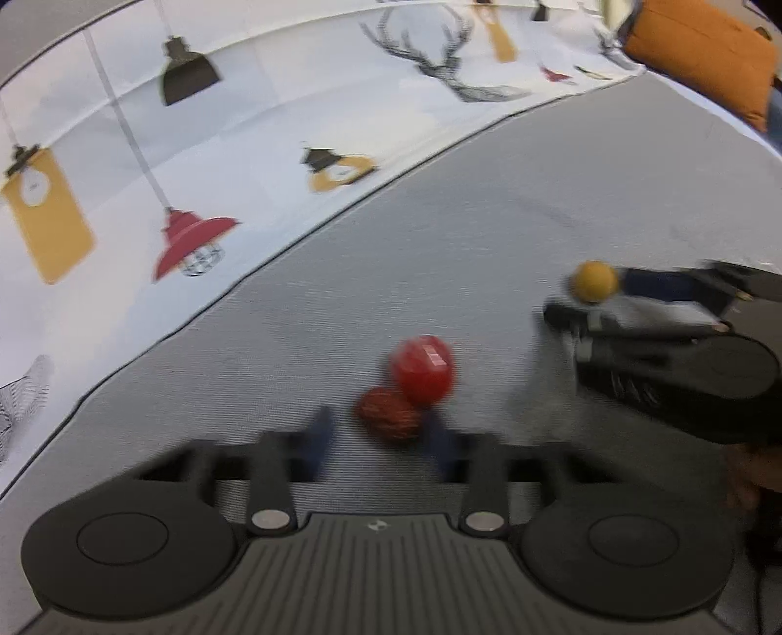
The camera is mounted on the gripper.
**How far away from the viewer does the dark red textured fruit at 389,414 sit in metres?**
0.156

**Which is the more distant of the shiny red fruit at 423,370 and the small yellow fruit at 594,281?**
small yellow fruit

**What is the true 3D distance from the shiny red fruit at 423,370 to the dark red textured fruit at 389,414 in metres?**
0.025

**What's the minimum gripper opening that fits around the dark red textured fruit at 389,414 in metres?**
0.030

